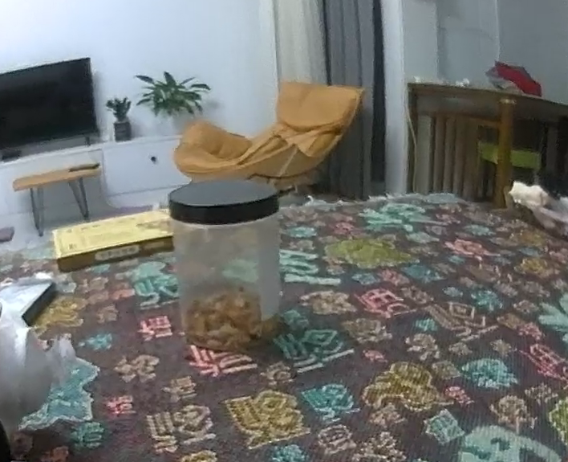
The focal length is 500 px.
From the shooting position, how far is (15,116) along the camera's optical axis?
2.62 m

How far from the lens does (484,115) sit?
7.292 ft

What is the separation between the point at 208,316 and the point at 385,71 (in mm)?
2568

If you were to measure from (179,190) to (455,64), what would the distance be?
2693 millimetres

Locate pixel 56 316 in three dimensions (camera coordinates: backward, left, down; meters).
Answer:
(-0.433, 0.216, 0.077)

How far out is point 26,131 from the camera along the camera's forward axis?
8.741 ft

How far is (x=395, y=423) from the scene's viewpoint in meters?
0.29

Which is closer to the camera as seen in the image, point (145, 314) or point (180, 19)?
point (145, 314)

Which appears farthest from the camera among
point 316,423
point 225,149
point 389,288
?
point 225,149

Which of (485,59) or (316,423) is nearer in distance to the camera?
(316,423)

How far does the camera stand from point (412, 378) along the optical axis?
1.089ft

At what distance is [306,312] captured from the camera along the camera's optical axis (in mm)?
441

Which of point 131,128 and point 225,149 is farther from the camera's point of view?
point 131,128

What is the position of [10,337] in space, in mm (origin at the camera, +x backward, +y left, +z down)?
(-222, 140, 50)

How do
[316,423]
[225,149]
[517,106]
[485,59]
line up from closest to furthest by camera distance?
[316,423] < [517,106] < [225,149] < [485,59]

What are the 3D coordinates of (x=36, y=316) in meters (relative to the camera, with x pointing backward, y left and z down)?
(-0.434, 0.239, 0.076)

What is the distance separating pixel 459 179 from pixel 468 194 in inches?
3.58

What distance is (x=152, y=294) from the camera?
478 mm

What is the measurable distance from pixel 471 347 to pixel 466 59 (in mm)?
2723

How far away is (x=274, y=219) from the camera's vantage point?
37.4 cm

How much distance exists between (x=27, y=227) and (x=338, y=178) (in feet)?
5.89

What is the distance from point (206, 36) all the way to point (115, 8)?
590mm

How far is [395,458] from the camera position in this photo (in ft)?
0.85
